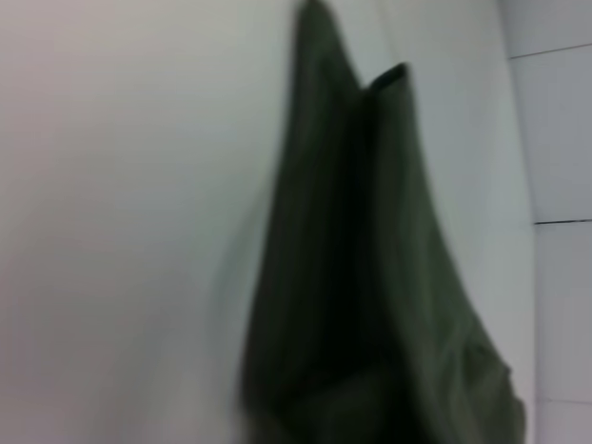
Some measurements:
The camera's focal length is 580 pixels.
**Question:** Pick the nearer of pixel (315, 411) and pixel (172, 411).
1. pixel (315, 411)
2. pixel (172, 411)
**Answer:** 2.

**Question:** Pick the farther one: pixel (465, 22) or pixel (357, 241).
1. pixel (465, 22)
2. pixel (357, 241)
**Answer:** 1.

**Question:** What's the straight distance from pixel (172, 411) over to pixel (465, 22)?
1. 91.4 cm
2. 56.6 cm
**Answer:** 2.

**Question:** Need depth of pixel (108, 303) from the camera.
1. 7.2 cm
2. 12.9 cm
3. 41.6 cm
4. 23.2 cm
**Answer:** 2.

**Question:** how far away is pixel (315, 411) from pixel (36, 121)
1. 14.1 cm
2. 8.1 cm
**Answer:** 1.

